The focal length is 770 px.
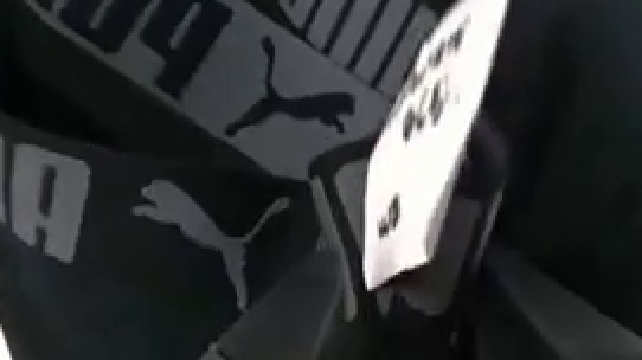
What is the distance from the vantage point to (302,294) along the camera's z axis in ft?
0.285

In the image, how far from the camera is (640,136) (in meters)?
0.168

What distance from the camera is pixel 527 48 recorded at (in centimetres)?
17.7

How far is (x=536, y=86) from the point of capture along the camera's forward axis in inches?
6.87

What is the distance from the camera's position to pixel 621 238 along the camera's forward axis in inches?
6.39

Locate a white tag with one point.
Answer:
[434,117]

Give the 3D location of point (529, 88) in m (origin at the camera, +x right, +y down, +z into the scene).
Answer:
(0.048, -0.021, 0.175)

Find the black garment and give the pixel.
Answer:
[401, 354]

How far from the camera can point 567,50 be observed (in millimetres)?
176

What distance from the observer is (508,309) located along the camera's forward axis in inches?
3.52

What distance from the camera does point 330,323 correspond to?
0.082 metres
